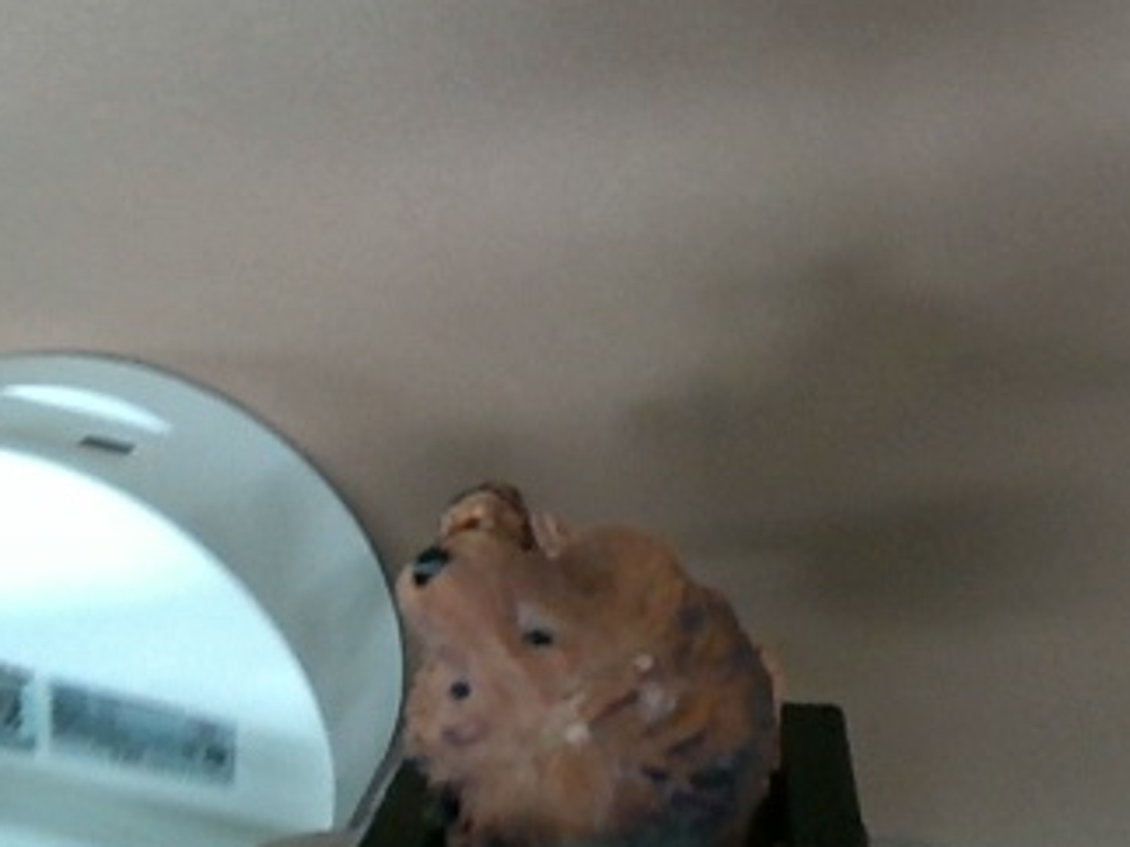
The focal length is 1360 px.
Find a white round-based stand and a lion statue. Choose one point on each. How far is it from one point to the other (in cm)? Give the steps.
White round-based stand: pixel (12, 638), depth ≈ 22.6 cm
Lion statue: pixel (585, 726), depth ≈ 12.4 cm
Gap across the image ≈ 10.8 cm
Depth gap = 22.6 - 12.4 = 10.2 cm
Straight-line distance = sqrt(gap across the image^2 + depth gap^2) = sqrt(10.8^2 + 10.2^2) = 14.9 cm
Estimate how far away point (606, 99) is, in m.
0.22
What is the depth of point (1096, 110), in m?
0.21
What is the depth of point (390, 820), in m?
0.13
